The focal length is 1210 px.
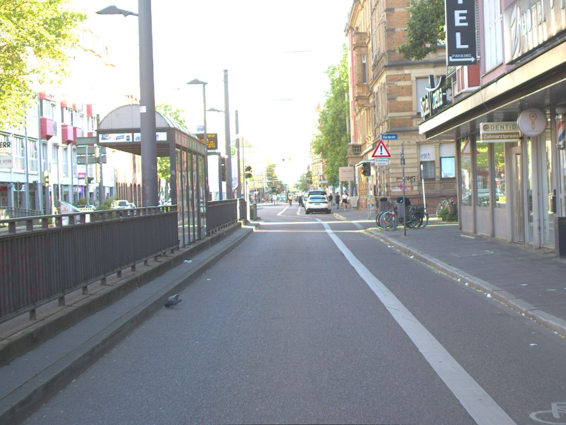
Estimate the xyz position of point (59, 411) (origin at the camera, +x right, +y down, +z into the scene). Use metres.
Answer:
(-1.59, 1.41, 8.65)

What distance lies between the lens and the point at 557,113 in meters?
24.5

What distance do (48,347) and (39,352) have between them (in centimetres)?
32

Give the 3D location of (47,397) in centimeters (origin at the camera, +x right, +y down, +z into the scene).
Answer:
(-168, 131, 868)

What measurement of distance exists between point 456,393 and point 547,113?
1593cm

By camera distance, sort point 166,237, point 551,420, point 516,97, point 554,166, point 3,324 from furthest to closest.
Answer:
point 554,166 > point 516,97 > point 166,237 > point 3,324 > point 551,420

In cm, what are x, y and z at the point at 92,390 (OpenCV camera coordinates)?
(-149, 139, 953)

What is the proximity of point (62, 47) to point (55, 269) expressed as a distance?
51.1 metres

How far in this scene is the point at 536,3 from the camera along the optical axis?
69.3 feet

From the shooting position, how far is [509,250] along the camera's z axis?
26.7 meters

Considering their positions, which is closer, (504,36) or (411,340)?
(411,340)

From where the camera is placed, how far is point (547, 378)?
986 cm

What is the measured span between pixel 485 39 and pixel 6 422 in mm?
27410

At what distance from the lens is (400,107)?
68301mm

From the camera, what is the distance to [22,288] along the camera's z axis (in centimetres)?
1069

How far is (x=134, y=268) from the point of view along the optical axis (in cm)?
1750

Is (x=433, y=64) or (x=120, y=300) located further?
(x=433, y=64)

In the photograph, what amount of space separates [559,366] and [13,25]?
53.3 meters

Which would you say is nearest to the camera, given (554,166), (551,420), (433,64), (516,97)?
(551,420)

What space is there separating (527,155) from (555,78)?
25.6ft

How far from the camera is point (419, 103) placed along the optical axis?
6801cm

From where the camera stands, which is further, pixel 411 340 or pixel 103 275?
pixel 103 275

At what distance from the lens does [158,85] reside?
22.8 metres
